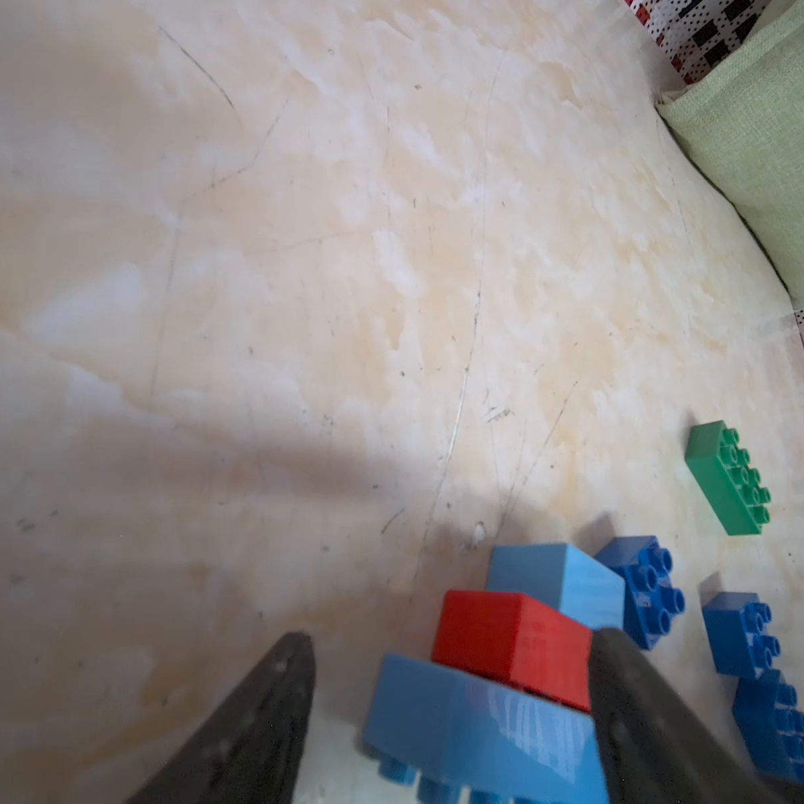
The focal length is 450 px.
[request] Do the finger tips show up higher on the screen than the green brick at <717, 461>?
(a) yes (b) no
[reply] b
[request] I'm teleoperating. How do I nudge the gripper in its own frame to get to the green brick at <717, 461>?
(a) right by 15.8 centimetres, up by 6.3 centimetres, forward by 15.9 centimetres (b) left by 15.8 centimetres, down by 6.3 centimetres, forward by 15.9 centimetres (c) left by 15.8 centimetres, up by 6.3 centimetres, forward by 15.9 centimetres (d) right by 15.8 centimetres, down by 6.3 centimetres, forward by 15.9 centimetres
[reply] d
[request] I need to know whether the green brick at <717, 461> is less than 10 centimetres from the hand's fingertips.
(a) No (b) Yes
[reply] a
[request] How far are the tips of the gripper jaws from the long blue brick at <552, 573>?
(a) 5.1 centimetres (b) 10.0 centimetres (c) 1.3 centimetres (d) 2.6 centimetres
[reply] a
